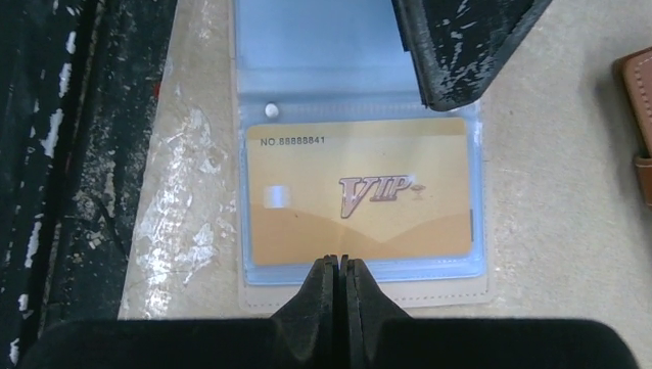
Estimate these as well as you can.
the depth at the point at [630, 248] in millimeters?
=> 183
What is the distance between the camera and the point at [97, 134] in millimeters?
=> 199
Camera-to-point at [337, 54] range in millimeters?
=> 170
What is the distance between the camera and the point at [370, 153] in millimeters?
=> 173
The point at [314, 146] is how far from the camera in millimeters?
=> 173
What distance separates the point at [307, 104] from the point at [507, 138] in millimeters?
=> 83
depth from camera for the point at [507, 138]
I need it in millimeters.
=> 179
